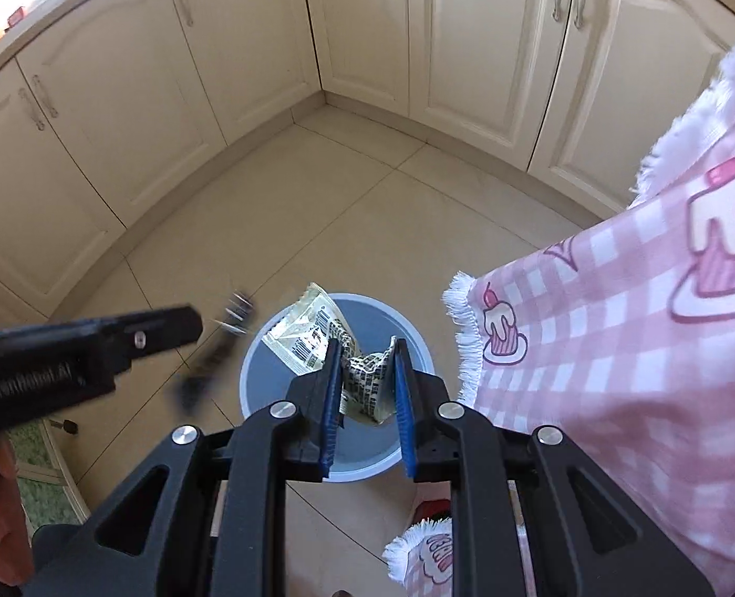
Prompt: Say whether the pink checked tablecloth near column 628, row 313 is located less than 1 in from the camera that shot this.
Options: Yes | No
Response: No

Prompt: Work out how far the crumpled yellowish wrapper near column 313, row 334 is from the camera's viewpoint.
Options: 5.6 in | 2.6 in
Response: 5.6 in

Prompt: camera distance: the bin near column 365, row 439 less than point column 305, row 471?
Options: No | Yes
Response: No

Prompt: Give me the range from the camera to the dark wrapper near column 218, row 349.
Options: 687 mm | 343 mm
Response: 687 mm

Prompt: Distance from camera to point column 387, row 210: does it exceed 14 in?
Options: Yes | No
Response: Yes

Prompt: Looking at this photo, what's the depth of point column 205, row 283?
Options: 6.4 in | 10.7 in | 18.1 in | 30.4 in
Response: 30.4 in

